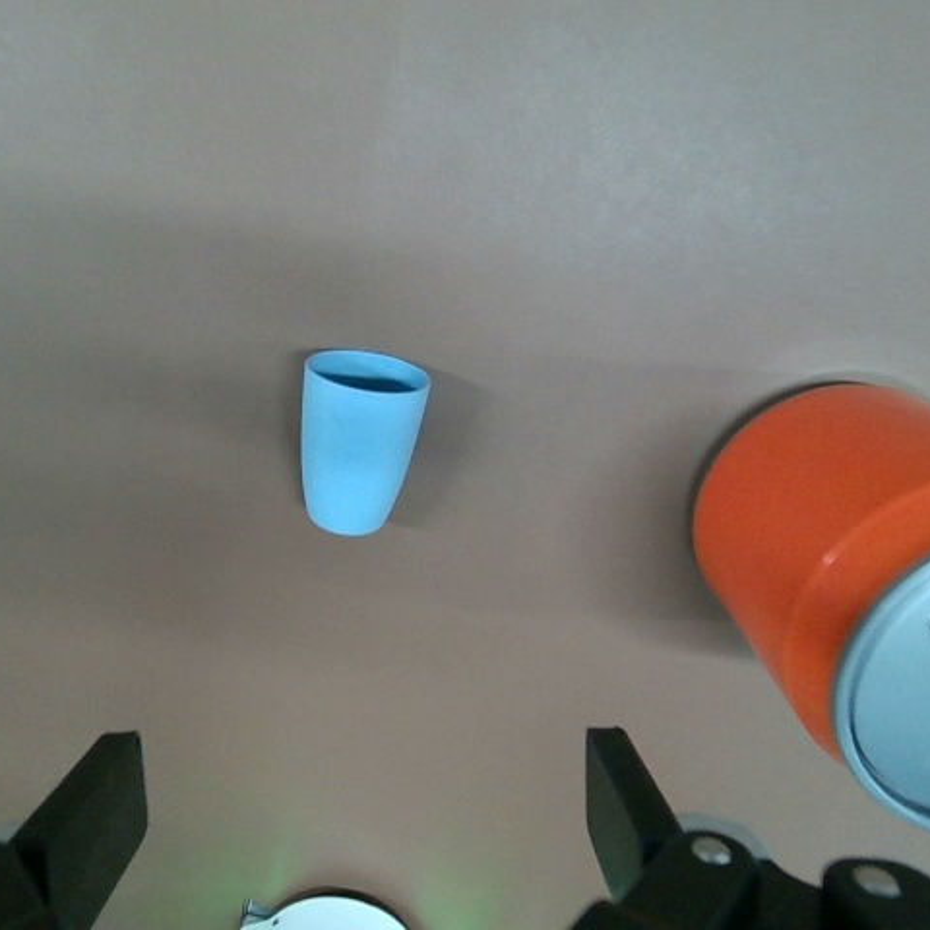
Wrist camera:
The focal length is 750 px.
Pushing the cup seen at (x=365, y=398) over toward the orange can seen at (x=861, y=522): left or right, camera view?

right

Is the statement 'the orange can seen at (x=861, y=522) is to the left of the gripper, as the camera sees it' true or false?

false

